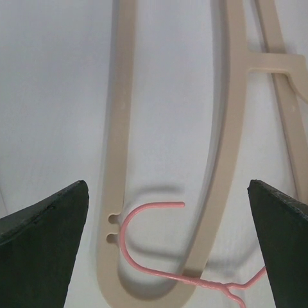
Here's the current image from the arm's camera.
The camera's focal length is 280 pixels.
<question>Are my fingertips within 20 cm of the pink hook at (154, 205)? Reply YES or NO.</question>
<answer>YES.</answer>
